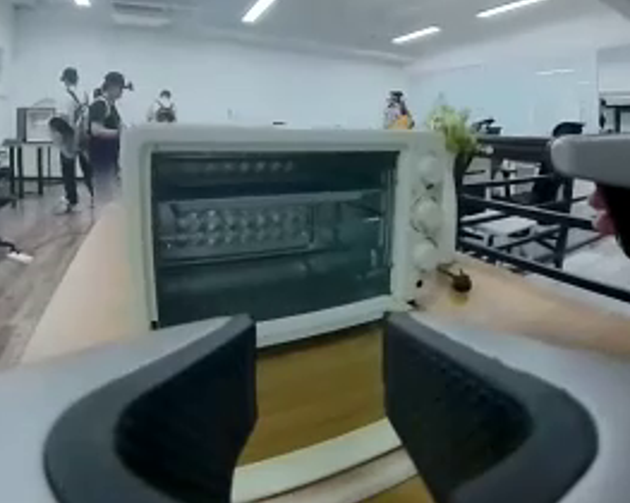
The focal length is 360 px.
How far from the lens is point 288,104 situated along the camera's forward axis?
5681mm

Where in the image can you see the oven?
(283, 233)

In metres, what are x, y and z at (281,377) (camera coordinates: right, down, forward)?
(-0.038, 0.146, 0.427)

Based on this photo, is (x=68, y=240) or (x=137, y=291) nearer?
(x=137, y=291)

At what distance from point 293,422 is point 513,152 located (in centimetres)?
107.9

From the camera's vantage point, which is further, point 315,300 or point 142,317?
point 315,300

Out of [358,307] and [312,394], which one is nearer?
[312,394]

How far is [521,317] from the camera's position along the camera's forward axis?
1.801ft

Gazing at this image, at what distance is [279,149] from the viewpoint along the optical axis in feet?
1.305

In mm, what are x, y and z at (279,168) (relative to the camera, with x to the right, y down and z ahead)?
(-44, -99, 429)

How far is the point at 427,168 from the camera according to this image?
1.575 feet

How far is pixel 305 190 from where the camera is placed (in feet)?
1.496

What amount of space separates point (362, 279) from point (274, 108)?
5709 millimetres

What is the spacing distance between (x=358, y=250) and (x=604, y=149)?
36.9cm

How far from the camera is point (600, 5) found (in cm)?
383.4

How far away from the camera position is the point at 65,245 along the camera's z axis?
296.3 cm

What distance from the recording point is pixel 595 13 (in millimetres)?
3930

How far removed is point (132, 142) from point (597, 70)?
6.490 meters
